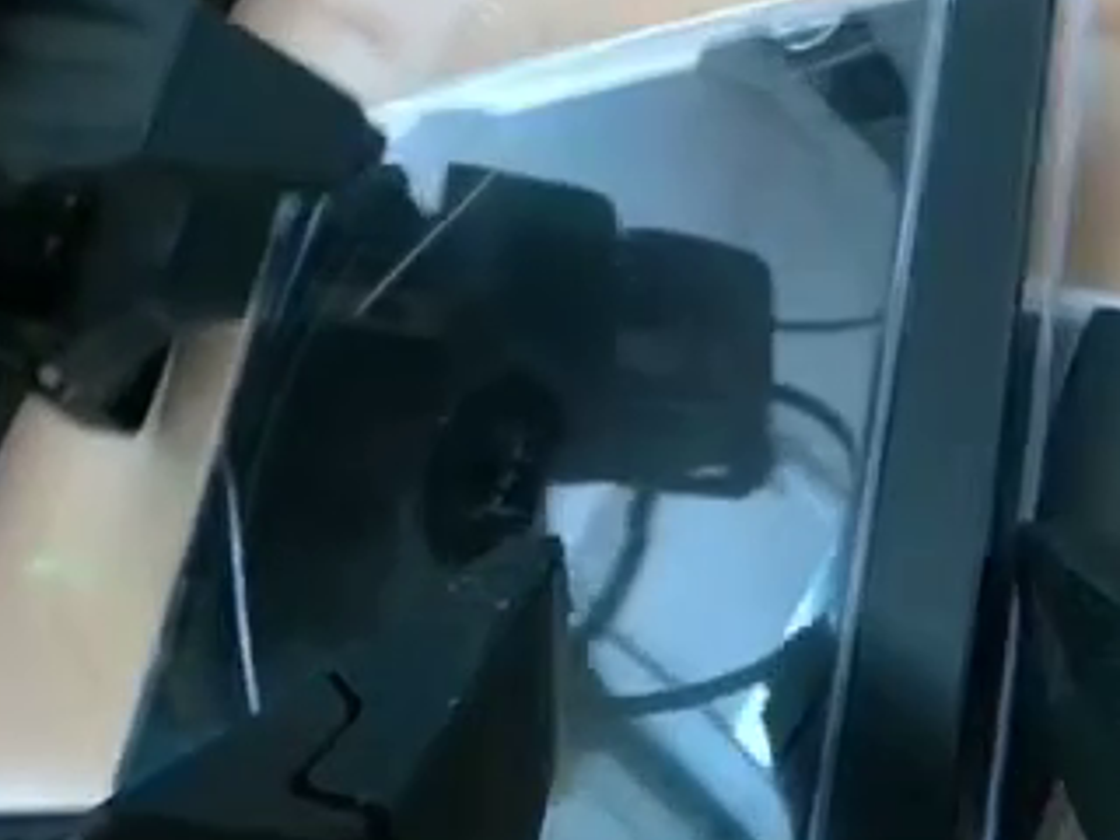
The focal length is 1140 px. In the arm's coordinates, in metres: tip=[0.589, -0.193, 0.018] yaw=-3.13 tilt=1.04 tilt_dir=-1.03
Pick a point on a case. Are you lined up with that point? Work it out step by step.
Case: at (603, 449)
Where the gripper would land if lowered vertically: (891, 601)
Offset right in the picture ≈ -0.042 m
Offset up in the picture ≈ 0.028 m
Picture right, in the arm's axes = (cos(yaw), sin(yaw)) = (cos(-3.13), sin(-3.13)) = (-1.000, -0.012)
Picture up, in the arm's axes = (-sin(yaw), cos(yaw)) = (0.012, -1.000)
Move = offset right × picture right + offset up × picture up = -0.042 × (-1.000, -0.012) + 0.028 × (0.012, -1.000) = (0.042, -0.027) m
Target = tip + move = (0.589, -0.193) + (0.042, -0.027) = (0.631, -0.220) m
Length of the move = √(0.042² + (-0.027)²) = 0.050 m
Lined up (within 0.02 m)? 0.050 ≥ 0.02, so no
